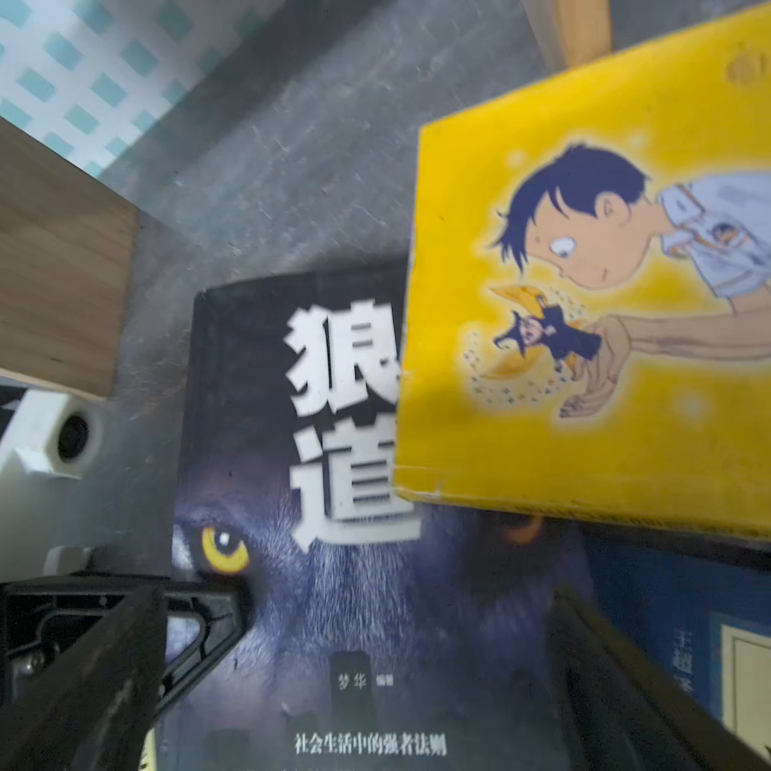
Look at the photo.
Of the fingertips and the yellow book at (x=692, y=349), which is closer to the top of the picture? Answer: the yellow book at (x=692, y=349)
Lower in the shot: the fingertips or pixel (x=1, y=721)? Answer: pixel (x=1, y=721)
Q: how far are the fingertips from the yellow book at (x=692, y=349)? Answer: 11.2 centimeters
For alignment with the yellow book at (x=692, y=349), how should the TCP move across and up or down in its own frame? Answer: right by 9.4 centimeters, then up by 3.9 centimeters
